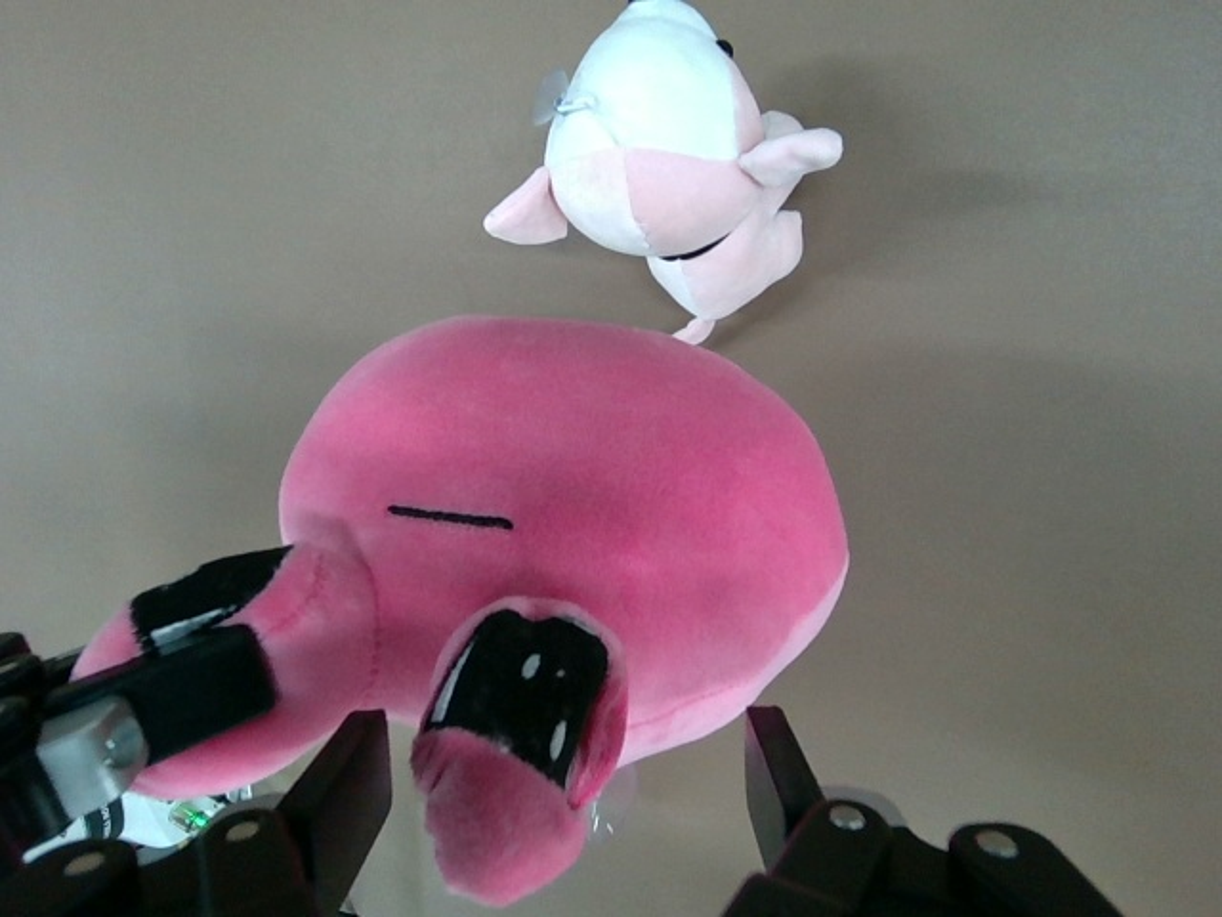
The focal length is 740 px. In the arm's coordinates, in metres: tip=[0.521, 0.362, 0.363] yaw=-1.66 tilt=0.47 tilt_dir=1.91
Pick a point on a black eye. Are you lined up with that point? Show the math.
Black eye: at (568, 734)
Where the gripper would land: (567, 730)
Error right in the image ≈ 0.000 m
Error up in the image ≈ -0.001 m
Image right, in the arm's axes = (cos(yaw), sin(yaw)) = (cos(-1.66), sin(-1.66)) = (-0.089, -0.996)
Image up, in the arm's axes = (-sin(yaw), cos(yaw)) = (0.996, -0.089)
Move = error right × image right + error up × image up = 0.000 × (-0.089, -0.996) + (-0.001) × (0.996, -0.089) = (-0.001, 0.000) m
Target = tip + move = (0.521, 0.362) + (-0.001, 0.000) = (0.520, 0.362) m
Length of the move = √((-0.001)² + 0.000²) = 0.001 m
Lined up (within 0.02 m)? 0.001 < 0.02, so yes
